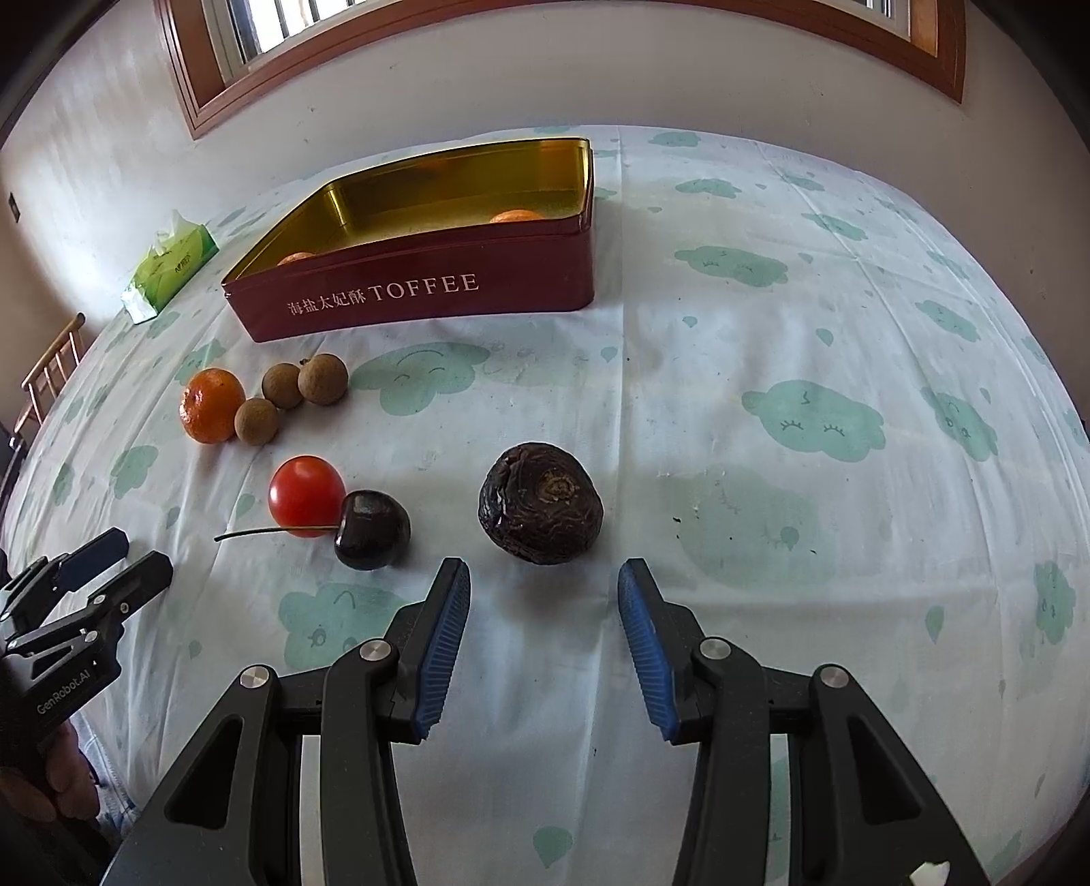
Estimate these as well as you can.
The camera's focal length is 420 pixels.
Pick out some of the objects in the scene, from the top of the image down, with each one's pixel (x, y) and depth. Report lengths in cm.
1. red metal tin box: [505, 227]; 16.6 cm
2. red cherry tomato: [305, 490]; 13.0 cm
3. dark brown dried fruit: [537, 503]; 11.8 cm
4. dark cherry: [373, 532]; 12.4 cm

